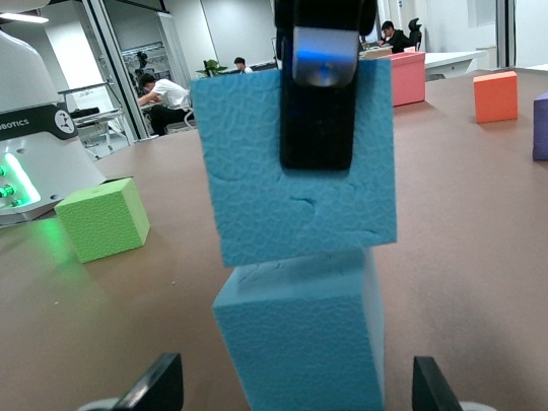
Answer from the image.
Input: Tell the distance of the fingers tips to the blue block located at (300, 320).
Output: about 26 millimeters
